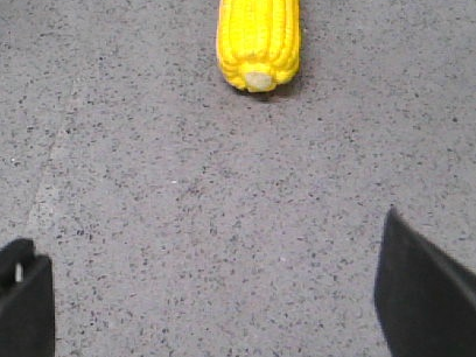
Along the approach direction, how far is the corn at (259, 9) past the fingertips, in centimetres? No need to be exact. ~25 cm
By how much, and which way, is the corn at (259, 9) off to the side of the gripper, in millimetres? right by 31 mm
